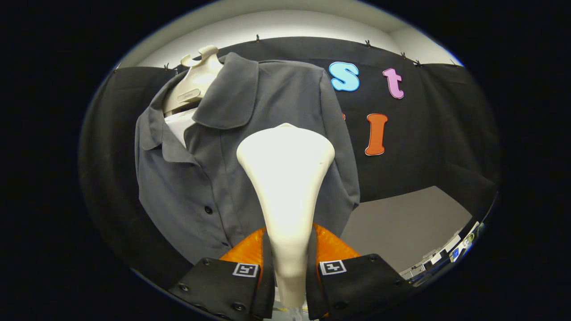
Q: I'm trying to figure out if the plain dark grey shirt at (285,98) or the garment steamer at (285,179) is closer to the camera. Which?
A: garment steamer
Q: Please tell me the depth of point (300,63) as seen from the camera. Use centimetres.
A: 17.6
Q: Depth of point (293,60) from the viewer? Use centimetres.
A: 68.5
